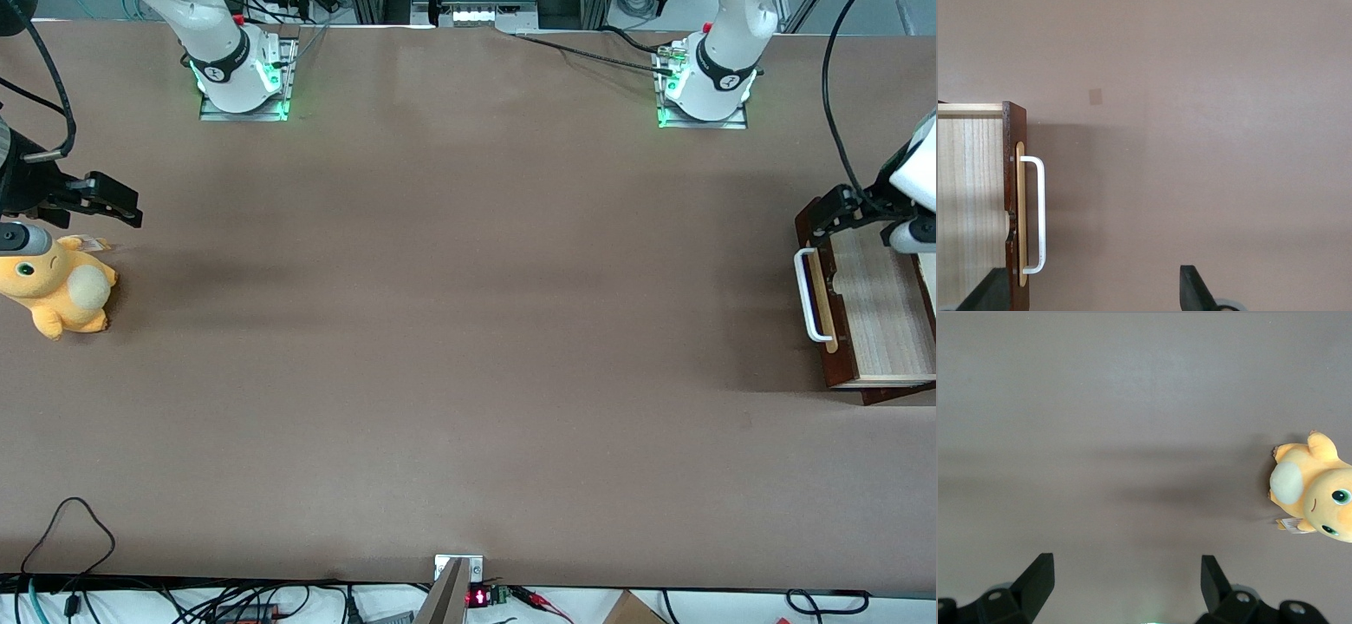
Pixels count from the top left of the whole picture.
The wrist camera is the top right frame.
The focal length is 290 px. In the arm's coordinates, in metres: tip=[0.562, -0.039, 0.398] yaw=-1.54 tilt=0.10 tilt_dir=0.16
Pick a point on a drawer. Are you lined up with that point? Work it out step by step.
Drawer: pixel (954, 205)
Spot straight below the gripper: (1109, 177)
Gap right in the picture ≈ -0.220 m
Gap up in the picture ≈ -0.021 m
Picture right, in the arm's axes = (cos(yaw), sin(yaw)) = (cos(-1.54), sin(-1.54)) = (0.031, -1.000)
Picture up, in the arm's axes = (-sin(yaw), cos(yaw)) = (1.000, 0.031)
Move = gap right · picture right + gap up · picture up = -0.220 · (0.031, -1.000) + (-0.021) · (1.000, 0.031) = (-0.028, 0.219) m
Target = tip + move = (0.562, -0.039) + (-0.028, 0.219) = (0.534, 0.180) m
Distance to move = √((-0.028)² + 0.219²) = 0.221 m
Lined up (within 0.02 m)? 0.221 ≥ 0.02, so no
